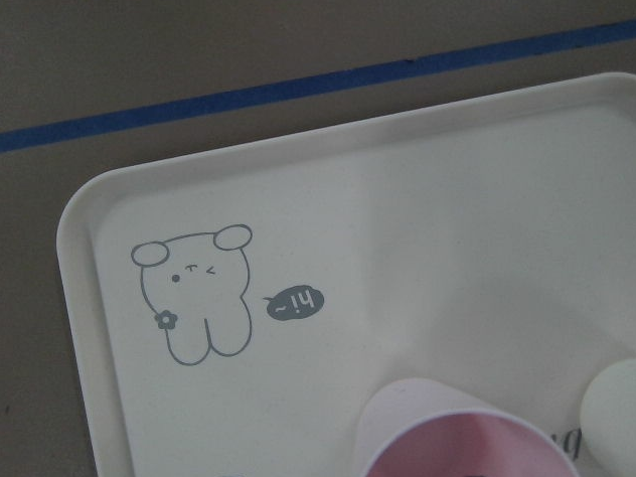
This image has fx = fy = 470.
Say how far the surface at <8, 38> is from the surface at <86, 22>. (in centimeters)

4.0 centimeters

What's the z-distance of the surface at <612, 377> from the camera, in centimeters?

21.5 centimeters

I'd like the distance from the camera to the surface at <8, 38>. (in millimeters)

238 millimeters

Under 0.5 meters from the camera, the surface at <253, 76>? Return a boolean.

True

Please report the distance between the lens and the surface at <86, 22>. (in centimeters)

23.9 centimeters

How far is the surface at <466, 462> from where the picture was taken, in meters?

0.224 meters

